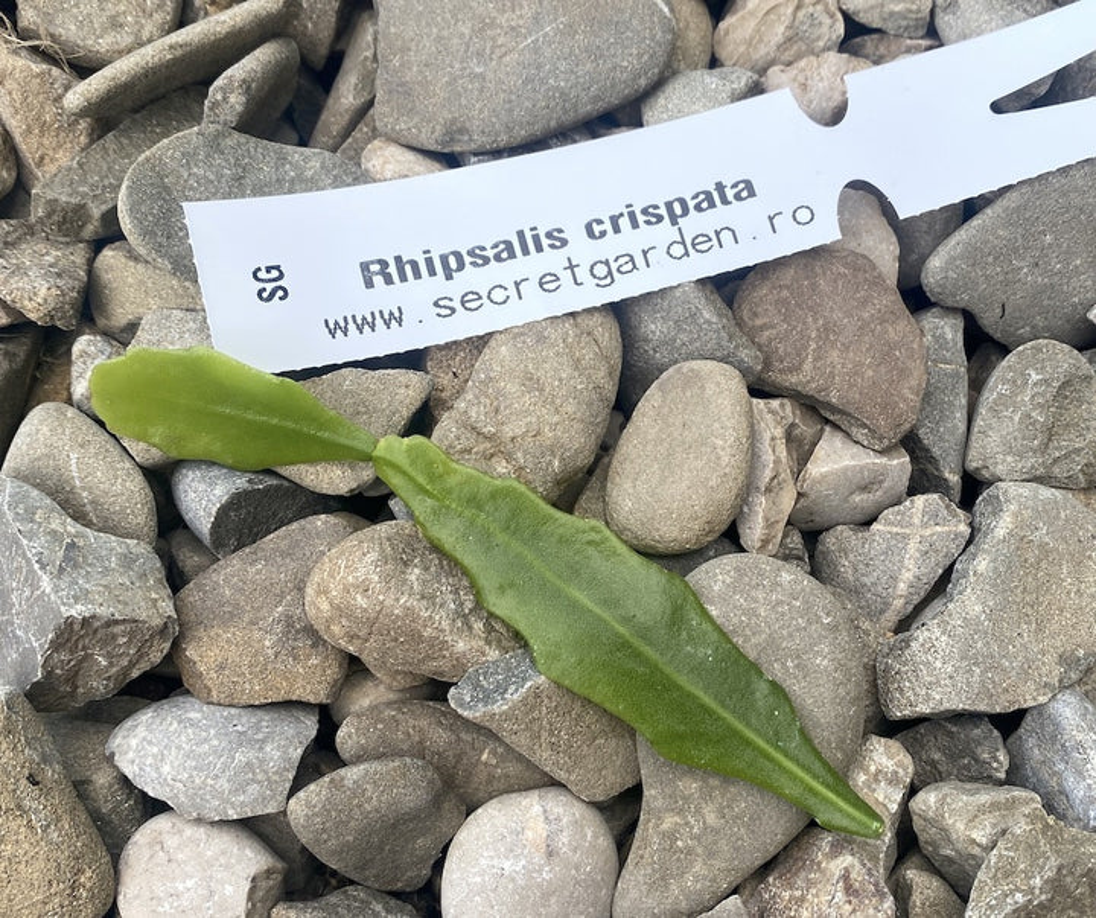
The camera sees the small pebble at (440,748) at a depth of 6.8 inches.
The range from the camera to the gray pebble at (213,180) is 7.7 inches.
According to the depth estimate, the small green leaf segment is 6.7 inches from the camera.
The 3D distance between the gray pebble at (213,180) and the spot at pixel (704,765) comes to 4.0 inches.
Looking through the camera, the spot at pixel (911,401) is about 7.5 inches away.
